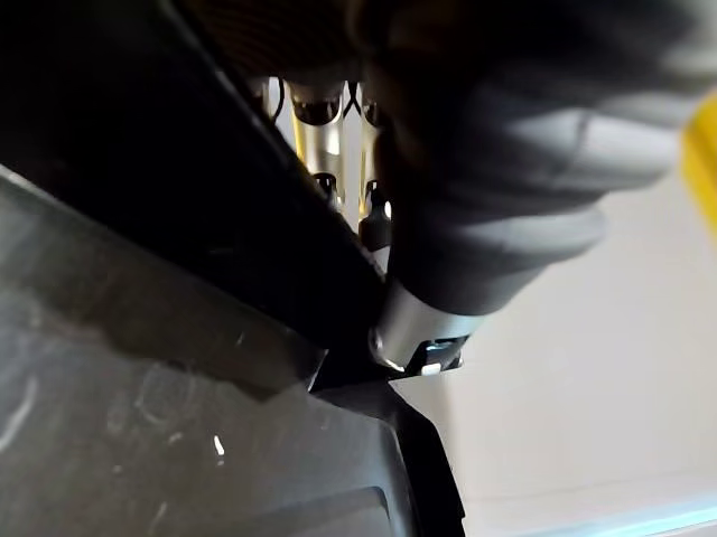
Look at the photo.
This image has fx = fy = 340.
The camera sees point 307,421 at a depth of 10.9 centimeters.
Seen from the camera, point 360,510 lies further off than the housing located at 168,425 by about 5.6 centimeters.
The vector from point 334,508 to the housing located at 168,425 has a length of 7.2 centimeters.
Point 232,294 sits 8.8 centimeters from the camera.
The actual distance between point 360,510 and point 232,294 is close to 9.5 centimeters.
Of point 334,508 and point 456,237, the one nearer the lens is point 456,237.
